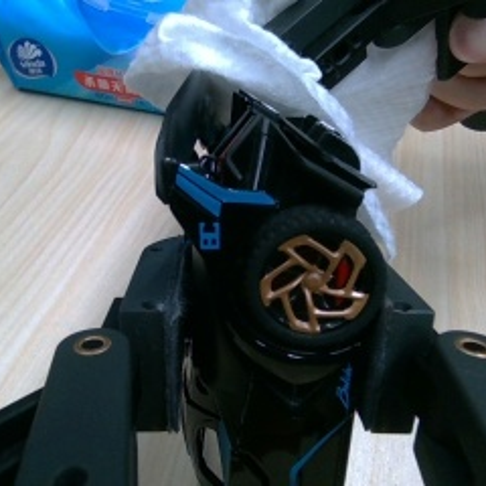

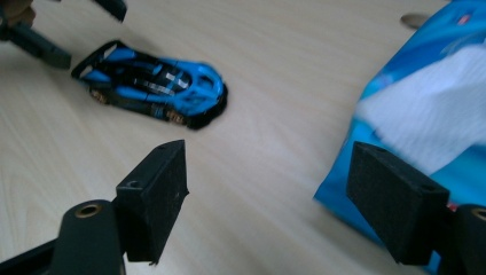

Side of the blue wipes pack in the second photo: right.
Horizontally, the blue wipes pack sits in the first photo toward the left.
